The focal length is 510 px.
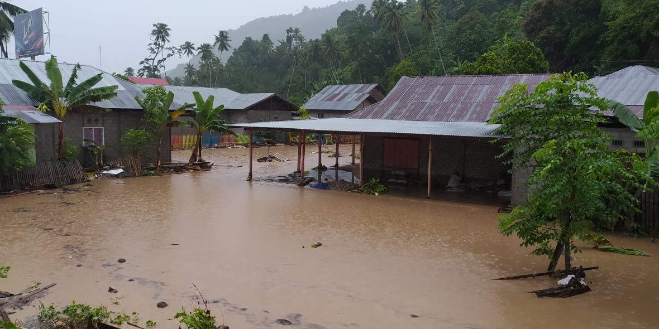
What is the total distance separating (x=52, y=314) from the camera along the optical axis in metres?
6.31

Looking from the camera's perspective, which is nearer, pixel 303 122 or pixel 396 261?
pixel 396 261

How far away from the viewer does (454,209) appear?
14862mm

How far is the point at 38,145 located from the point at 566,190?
1679 cm

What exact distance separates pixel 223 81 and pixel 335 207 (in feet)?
219

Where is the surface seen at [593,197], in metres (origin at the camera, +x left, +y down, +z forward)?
(-4.04, 0.51, 7.69)

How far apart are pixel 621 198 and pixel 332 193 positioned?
10.3 metres

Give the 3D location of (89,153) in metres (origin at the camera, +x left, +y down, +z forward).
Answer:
(9.72, -0.44, 20.67)

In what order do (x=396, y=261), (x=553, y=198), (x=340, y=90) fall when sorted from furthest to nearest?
(x=340, y=90) > (x=396, y=261) > (x=553, y=198)

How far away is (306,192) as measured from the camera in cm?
1749

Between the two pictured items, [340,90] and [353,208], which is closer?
[353,208]

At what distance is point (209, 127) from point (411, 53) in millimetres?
42855

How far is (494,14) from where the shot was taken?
55594mm

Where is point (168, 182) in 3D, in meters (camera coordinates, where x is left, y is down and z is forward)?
(6.09, 0.66, 19.29)

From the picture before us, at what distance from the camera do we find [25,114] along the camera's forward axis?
17.3 m

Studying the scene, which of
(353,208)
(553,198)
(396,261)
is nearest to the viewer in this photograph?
(553,198)

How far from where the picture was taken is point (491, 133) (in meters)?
14.5

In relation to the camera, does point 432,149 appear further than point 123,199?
Yes

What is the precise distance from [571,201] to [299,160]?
15331mm

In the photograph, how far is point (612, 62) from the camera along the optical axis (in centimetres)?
3351

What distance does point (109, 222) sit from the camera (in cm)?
1242

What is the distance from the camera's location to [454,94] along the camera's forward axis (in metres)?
21.0

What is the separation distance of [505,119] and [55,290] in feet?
24.6
